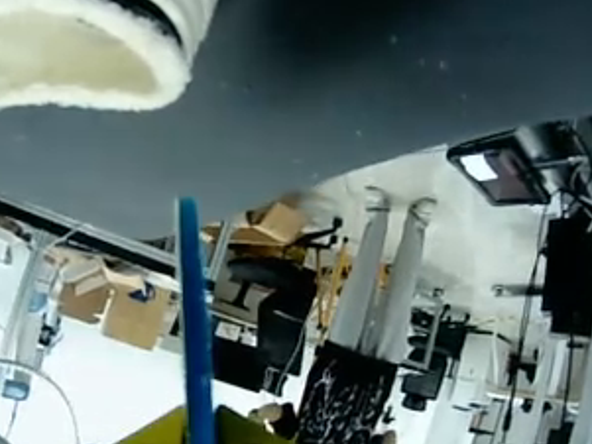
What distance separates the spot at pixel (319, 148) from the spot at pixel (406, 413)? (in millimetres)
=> 4093 mm or so.
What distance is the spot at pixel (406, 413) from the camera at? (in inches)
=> About 145.2 in from the camera.
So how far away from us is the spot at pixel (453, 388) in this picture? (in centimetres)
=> Estimated at 376.8 cm.
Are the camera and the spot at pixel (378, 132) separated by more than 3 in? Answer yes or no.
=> yes
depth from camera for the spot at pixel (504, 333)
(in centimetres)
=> Maybe 366.9 cm.
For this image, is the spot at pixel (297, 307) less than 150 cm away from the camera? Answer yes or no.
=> no
